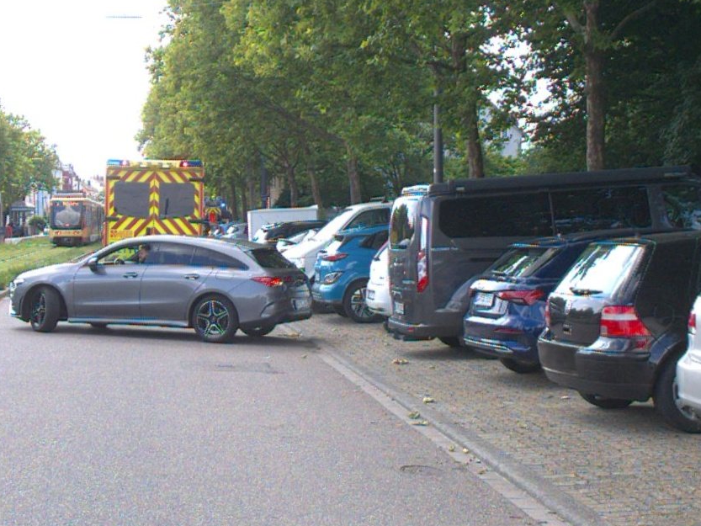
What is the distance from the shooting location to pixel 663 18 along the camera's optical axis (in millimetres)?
34842

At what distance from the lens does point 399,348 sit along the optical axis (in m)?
17.9

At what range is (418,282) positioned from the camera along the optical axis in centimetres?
1643

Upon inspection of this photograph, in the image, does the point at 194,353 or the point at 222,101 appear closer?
the point at 194,353

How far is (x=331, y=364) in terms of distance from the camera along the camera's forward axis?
1619 cm

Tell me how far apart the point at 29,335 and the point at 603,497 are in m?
12.4

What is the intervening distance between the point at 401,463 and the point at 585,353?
215 cm

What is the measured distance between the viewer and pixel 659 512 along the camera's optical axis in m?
7.71

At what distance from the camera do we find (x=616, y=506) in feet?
25.6

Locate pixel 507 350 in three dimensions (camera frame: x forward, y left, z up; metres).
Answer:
(13.60, -1.52, -0.82)

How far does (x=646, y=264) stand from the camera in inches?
414

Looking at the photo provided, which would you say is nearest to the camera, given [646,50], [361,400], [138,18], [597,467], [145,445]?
[597,467]

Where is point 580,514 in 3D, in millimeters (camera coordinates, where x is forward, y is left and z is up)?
(7723, -1264, -1327)

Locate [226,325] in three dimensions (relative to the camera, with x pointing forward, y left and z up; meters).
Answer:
(19.00, 1.74, -0.83)

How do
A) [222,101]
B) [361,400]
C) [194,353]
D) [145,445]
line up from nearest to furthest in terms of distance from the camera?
[145,445] → [361,400] → [194,353] → [222,101]

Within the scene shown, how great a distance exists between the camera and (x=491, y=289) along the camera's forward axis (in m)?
13.7

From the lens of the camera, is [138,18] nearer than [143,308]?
No

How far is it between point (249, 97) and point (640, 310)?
48.1 meters

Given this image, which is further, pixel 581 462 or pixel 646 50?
pixel 646 50

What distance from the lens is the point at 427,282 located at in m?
16.4

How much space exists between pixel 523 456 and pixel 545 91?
2832cm

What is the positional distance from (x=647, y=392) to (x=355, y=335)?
10.0m

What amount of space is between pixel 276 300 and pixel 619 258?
7927 millimetres
